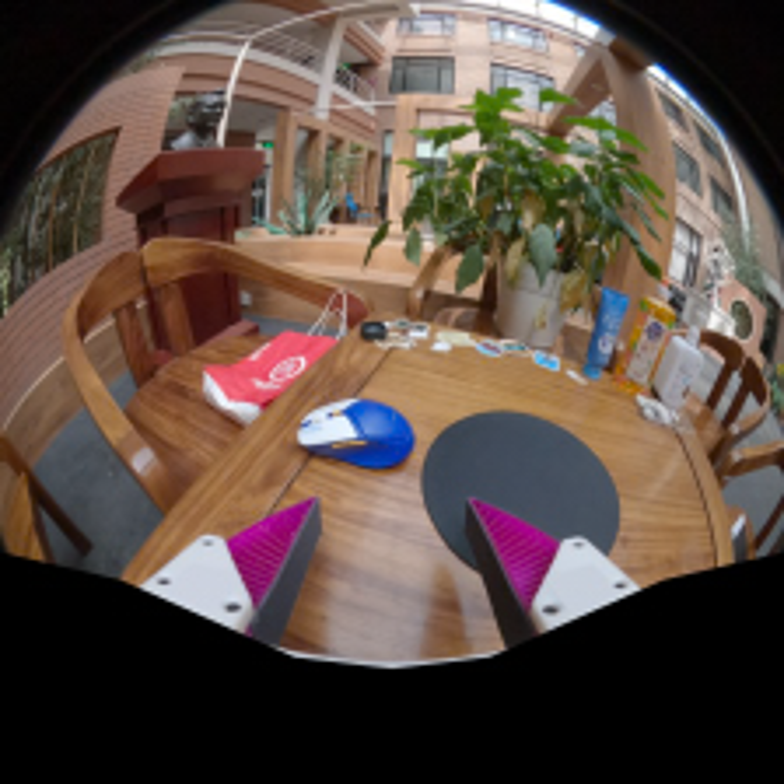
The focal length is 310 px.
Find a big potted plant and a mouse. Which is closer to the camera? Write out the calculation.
Big potted plant: at (540, 232), depth ≈ 60.2 cm
Mouse: at (365, 435), depth ≈ 26.0 cm
Depths: 26.0 < 60.2
Closer: mouse
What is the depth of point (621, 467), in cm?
28.2
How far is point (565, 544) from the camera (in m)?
0.094
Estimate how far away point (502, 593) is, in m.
0.086
